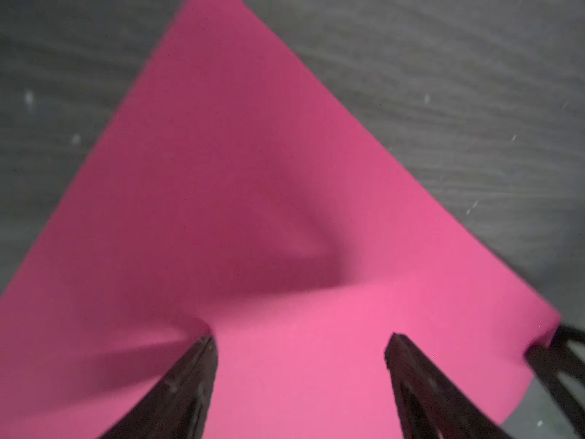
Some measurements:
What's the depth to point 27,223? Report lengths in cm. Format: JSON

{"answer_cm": 7.0}

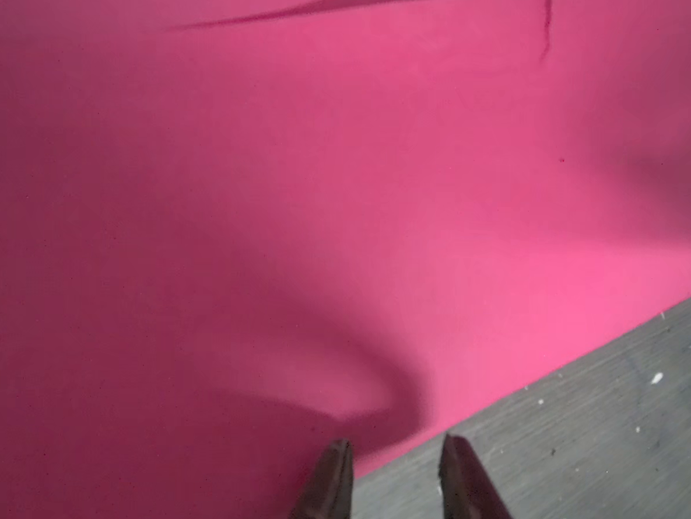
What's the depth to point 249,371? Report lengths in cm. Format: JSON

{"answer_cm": 8.5}

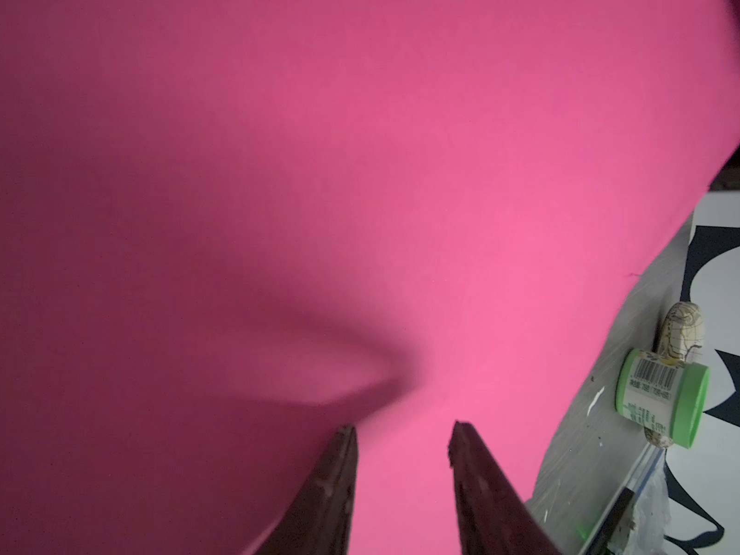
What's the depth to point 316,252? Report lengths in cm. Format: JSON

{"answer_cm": 7.5}

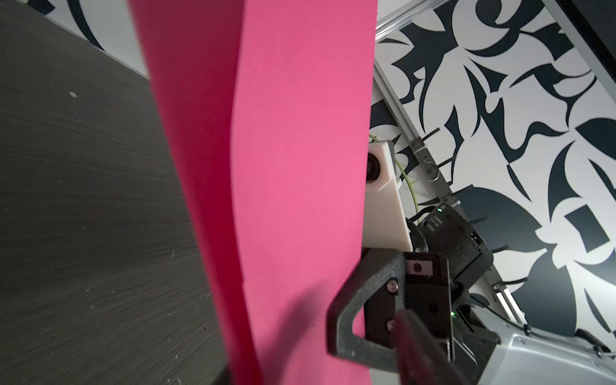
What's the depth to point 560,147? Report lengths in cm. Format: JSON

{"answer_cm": 59.3}

